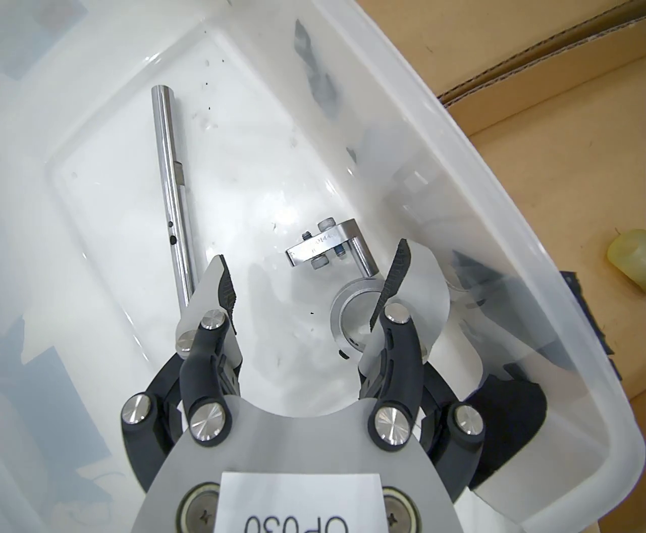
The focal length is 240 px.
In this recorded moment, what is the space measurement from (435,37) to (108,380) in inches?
12.59

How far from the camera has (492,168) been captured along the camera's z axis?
0.13 metres

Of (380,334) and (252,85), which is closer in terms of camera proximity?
(380,334)

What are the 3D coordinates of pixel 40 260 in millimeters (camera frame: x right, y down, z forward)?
(-202, -5, 182)

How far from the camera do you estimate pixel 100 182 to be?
170mm

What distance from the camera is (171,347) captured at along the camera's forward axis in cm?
16.8

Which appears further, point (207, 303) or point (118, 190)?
point (118, 190)

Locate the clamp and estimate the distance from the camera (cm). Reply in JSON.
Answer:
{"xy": [328, 245], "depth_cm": 14.0}

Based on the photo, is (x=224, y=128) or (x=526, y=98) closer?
(x=526, y=98)

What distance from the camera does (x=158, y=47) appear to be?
0.516ft

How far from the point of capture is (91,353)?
0.18 meters

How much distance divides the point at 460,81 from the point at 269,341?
0.20 meters

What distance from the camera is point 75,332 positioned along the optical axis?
180 mm

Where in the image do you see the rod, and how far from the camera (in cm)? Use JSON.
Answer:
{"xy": [173, 202], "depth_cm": 15.6}

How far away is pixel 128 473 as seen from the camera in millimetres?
180

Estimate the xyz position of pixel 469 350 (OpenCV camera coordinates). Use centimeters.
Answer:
(9.8, 5.0, 13.8)

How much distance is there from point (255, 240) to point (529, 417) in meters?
0.15

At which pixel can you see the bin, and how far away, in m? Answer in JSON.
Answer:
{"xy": [504, 202], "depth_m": 0.069}

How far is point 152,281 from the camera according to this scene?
6.60 inches

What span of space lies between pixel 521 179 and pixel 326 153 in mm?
118
